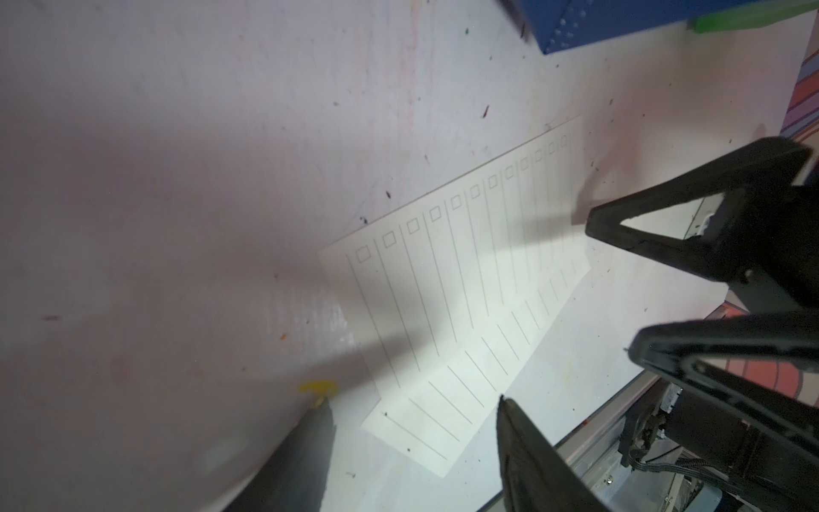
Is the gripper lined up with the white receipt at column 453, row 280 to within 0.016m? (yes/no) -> no
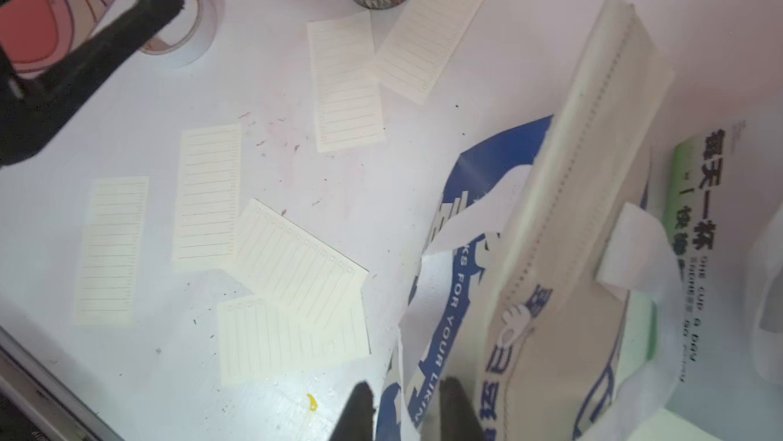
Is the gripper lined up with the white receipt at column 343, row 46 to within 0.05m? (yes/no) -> no
